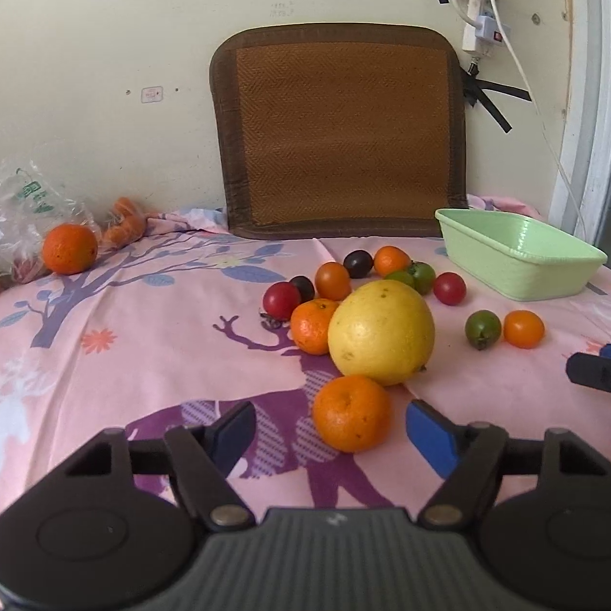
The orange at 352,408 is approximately 39 millimeters in width.
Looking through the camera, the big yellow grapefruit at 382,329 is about 186 millimeters away.
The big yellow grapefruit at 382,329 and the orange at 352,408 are 44 millimeters apart.
